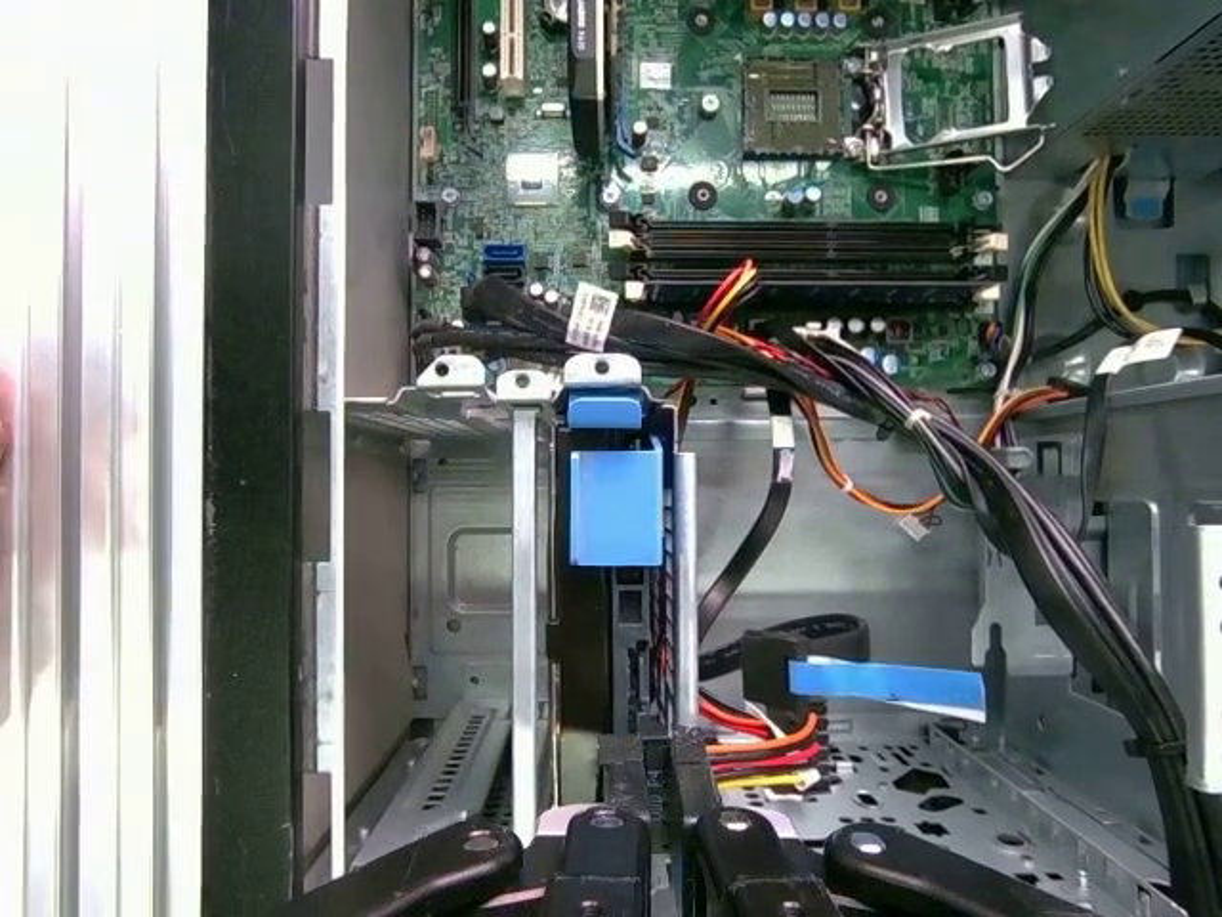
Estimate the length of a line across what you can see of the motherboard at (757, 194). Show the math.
True size ≈ 24.2 cm
Endpoints: (413, 194), (995, 194)
Size in the image = 995 − 413 = 582 px
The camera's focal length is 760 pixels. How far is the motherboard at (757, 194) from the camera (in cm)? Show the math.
Depth = focal length × true size / size in the image = 760 × 24.2 / 582 = 31.6 cm
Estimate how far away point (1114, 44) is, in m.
0.256
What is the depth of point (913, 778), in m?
0.281
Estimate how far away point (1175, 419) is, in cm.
21.8
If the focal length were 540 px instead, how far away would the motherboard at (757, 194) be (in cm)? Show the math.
Depth = focal length × true size / size in the image = 540 × 24.2 / 582 = 22.5 cm
